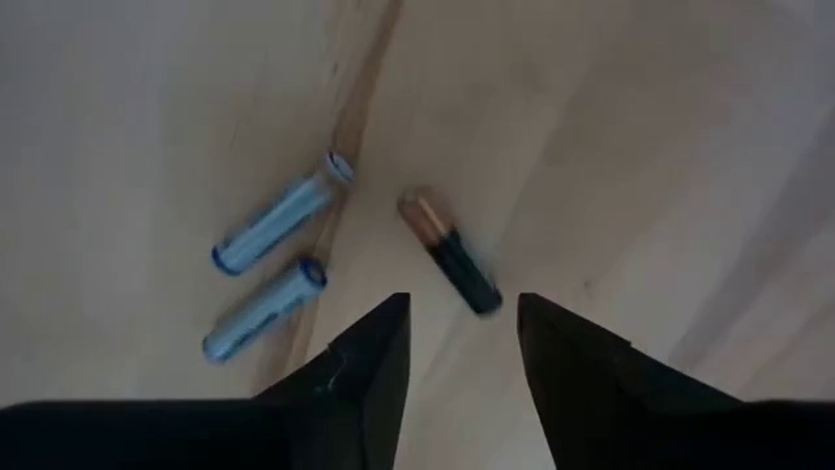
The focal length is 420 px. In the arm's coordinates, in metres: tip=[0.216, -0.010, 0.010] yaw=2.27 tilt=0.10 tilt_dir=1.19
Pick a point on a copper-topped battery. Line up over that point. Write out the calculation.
Copper-topped battery: pixel (449, 251)
Spot straight below the gripper: (454, 277)
Error right in the image ~ -0.001 m
Error up in the image ~ 0.009 m
Image right, in the arm's axes = (cos(yaw), sin(yaw)) = (cos(2.27), sin(2.27)) = (-0.644, 0.765)
Image up, in the arm's axes = (-sin(yaw), cos(yaw)) = (-0.765, -0.644)
Move = error right * image right + error up * image up = -0.001 * (-0.644, 0.765) + 0.009 * (-0.765, -0.644) = (-0.006, -0.007) m
Target = tip + move = (0.216, -0.010) + (-0.006, -0.007) = (0.210, -0.017) m
Length of the move = sqrt((-0.006)**2 + (-0.007)**2) = 0.009 m
Lined up to begin with (within 0.02 m)? 0.009 < 0.02, so yes
